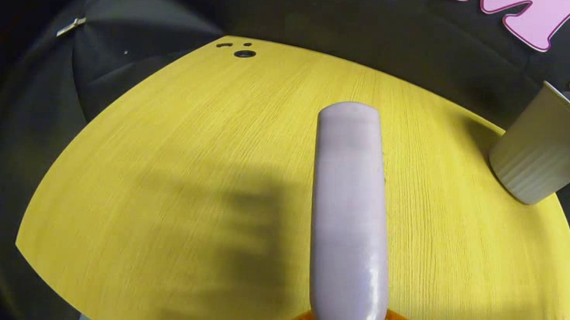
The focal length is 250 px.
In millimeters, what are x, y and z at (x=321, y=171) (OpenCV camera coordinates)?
(19, 6, 124)

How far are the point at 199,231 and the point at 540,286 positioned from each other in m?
0.530

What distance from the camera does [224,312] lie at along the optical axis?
17.3cm

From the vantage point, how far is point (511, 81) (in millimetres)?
402

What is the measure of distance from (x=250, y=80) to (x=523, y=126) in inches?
20.63

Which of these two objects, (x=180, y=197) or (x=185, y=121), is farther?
(x=185, y=121)

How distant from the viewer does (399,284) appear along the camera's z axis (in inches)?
8.00

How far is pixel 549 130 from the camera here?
0.778 feet

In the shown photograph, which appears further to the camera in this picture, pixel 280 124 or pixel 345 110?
pixel 280 124

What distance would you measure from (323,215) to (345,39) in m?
0.563

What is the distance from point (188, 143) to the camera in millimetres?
308

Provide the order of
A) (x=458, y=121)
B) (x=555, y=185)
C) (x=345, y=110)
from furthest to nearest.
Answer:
(x=458, y=121) > (x=555, y=185) > (x=345, y=110)

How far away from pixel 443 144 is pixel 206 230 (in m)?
0.420

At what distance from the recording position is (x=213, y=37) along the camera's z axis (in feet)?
1.987

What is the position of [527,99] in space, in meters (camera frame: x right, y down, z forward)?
(0.605, -0.226, 0.402)

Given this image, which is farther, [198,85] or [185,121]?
[198,85]

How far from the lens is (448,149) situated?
0.384 metres

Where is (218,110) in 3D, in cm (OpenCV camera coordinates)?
(-10.2, -8.5, 36.2)

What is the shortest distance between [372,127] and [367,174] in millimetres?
35

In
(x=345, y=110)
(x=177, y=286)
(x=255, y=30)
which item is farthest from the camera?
(x=255, y=30)

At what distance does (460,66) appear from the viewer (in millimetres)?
454

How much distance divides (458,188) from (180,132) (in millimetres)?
422

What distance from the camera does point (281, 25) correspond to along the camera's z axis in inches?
21.34
